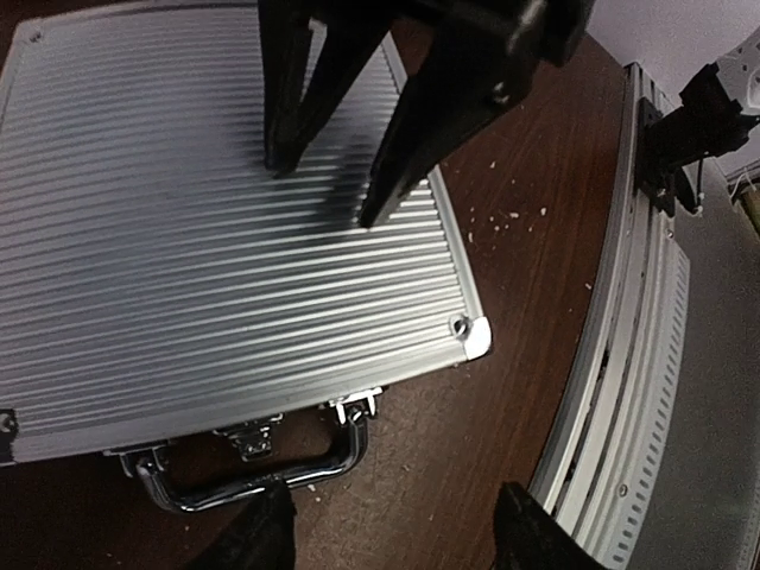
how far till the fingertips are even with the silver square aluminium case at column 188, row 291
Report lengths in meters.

Roughly 0.048 meters ahead of the tips.

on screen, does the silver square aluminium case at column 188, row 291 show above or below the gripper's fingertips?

In the image, the silver square aluminium case at column 188, row 291 is above the gripper's fingertips.

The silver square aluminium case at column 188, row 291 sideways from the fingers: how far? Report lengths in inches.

For the silver square aluminium case at column 188, row 291: 2.7 inches to the left.

